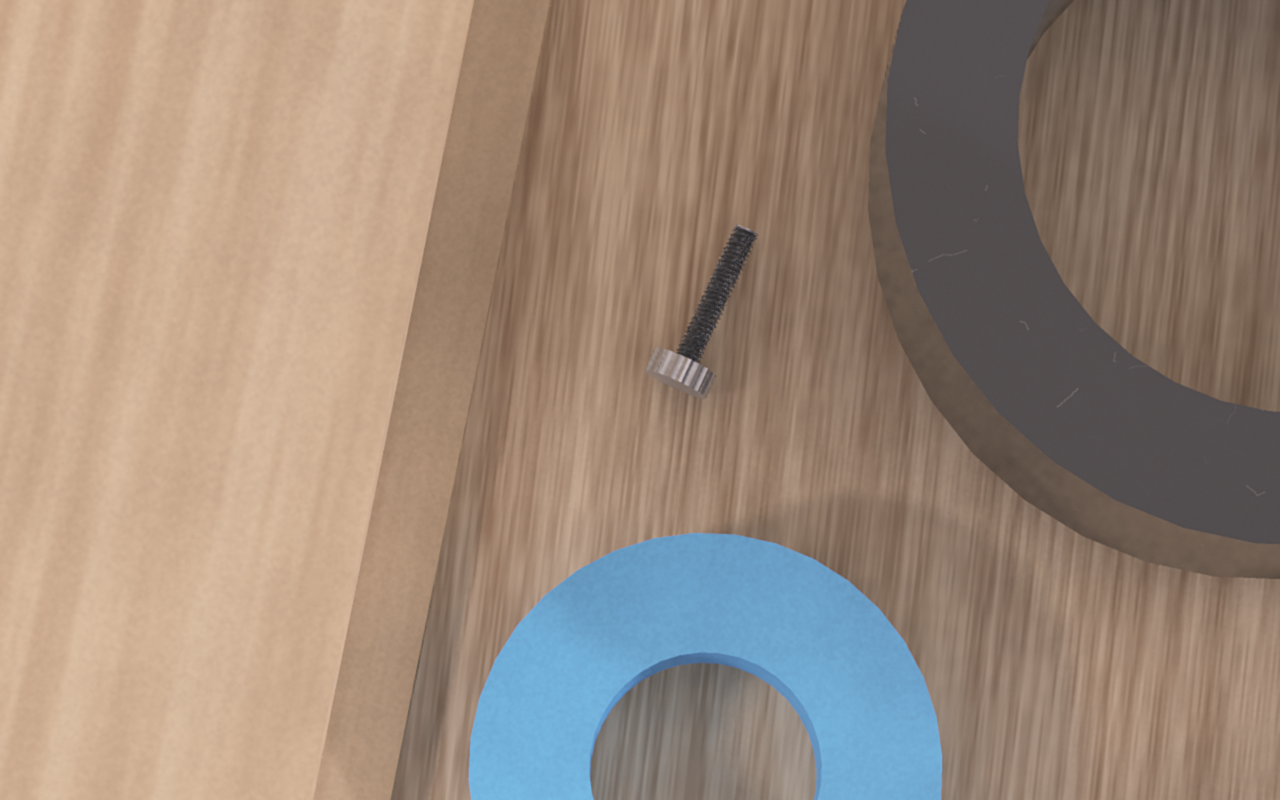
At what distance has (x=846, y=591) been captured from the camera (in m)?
0.710

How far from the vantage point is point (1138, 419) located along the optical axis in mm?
684

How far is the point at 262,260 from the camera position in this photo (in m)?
0.564

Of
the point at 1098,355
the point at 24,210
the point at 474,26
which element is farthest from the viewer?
the point at 474,26

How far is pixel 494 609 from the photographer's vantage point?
72.8cm

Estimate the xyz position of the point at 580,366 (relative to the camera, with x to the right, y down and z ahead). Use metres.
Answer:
(-0.008, -0.005, 0.733)

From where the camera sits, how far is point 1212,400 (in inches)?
26.92

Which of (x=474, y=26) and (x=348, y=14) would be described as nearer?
(x=348, y=14)

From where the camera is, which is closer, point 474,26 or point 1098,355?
point 1098,355

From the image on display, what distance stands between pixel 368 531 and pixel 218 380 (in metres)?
0.164

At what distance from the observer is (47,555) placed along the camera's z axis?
1.836 feet

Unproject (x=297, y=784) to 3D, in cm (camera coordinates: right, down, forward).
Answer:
(-3.7, 4.2, 55.7)

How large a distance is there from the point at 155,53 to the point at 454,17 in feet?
0.109

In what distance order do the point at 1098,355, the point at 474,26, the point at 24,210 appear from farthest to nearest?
1. the point at 474,26
2. the point at 1098,355
3. the point at 24,210

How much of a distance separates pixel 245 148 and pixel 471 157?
0.548ft

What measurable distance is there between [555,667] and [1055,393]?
3.17 inches

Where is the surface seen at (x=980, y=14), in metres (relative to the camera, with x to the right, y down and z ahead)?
(0.046, -0.052, 0.690)

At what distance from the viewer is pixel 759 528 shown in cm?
73.0

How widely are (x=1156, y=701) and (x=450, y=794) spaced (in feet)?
0.330

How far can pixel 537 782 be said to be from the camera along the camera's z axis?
706 mm

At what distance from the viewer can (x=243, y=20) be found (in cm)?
56.7

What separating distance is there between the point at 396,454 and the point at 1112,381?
106mm

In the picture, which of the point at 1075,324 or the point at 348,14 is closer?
the point at 348,14
